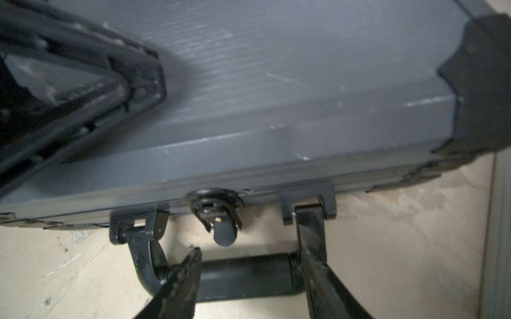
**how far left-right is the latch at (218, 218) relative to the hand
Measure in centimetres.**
left: 2.3

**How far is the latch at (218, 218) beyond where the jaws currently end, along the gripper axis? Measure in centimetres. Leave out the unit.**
2.7

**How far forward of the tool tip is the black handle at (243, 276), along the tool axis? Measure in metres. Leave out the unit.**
0.019

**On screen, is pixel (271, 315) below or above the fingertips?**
Below

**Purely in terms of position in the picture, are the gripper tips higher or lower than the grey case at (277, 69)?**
Lower

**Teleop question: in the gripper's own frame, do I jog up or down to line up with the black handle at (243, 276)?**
down

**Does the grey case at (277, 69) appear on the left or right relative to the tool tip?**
right

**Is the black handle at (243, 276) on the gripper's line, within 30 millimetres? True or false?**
False

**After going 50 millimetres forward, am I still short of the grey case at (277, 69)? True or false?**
False

